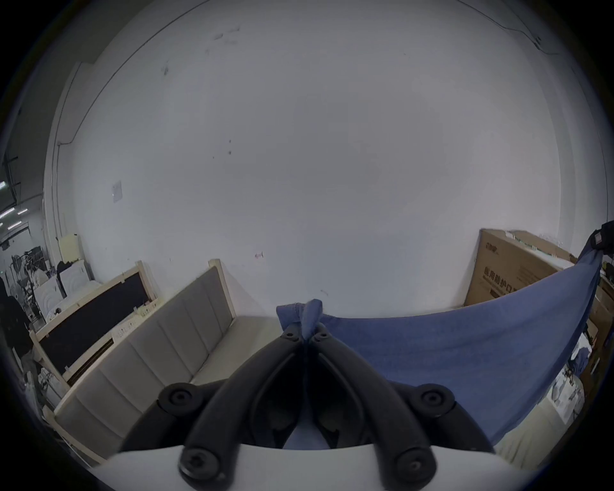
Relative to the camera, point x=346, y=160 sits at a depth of 28.6 inches.
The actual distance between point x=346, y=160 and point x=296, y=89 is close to 16.8 inches.
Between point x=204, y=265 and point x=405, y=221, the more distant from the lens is point x=204, y=265.
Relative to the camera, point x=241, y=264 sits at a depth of 37.6 inches.
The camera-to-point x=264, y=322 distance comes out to 38.8 inches.
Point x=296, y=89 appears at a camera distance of 25.0 inches.
